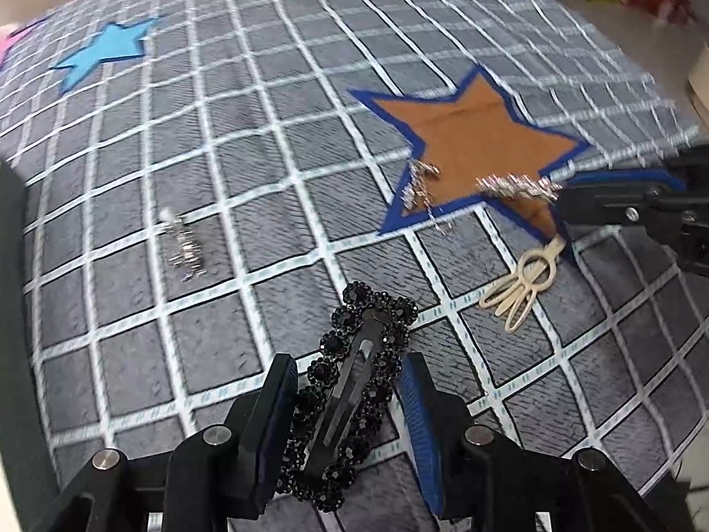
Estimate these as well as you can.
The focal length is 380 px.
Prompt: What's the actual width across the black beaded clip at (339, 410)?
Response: Around 28mm

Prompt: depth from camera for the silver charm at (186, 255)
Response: Around 163mm

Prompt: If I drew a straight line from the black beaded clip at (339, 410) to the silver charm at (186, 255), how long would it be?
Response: Around 99mm

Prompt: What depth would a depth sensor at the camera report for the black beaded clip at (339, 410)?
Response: Around 119mm

